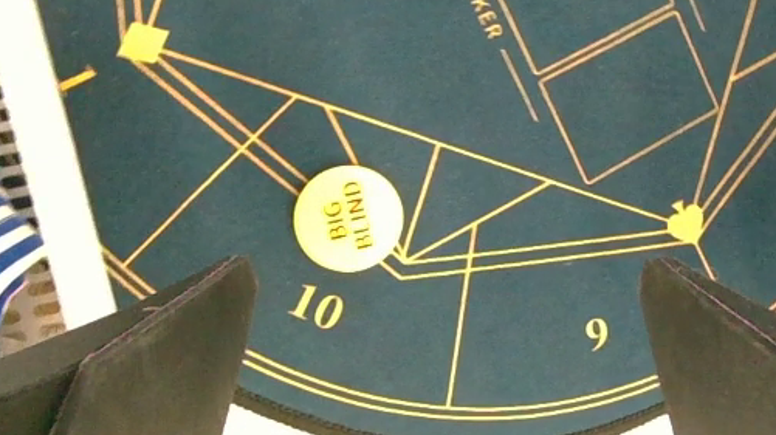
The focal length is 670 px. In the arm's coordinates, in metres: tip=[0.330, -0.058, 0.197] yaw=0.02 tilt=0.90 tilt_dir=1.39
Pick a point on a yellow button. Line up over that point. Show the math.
Yellow button: pixel (349, 203)
Spot straight below the gripper: (368, 219)
Error right in the image ≈ -0.009 m
Error up in the image ≈ 0.008 m
Image right, in the arm's axes = (cos(yaw), sin(yaw)) = (cos(0.02), sin(0.02)) = (1.000, 0.020)
Image up, in the arm's axes = (-sin(yaw), cos(yaw)) = (-0.020, 1.000)
Move = error right · image right + error up · image up = -0.009 · (1.000, 0.020) + 0.008 · (-0.020, 1.000) = (-0.009, 0.008) m
Goal = tip + move = (0.330, -0.058) + (-0.009, 0.008) = (0.321, -0.050) m
Length of the move = √((-0.009)² + 0.008²) = 0.012 m
Lined up before moving (within 0.02 m)? 0.012 < 0.02, so yes
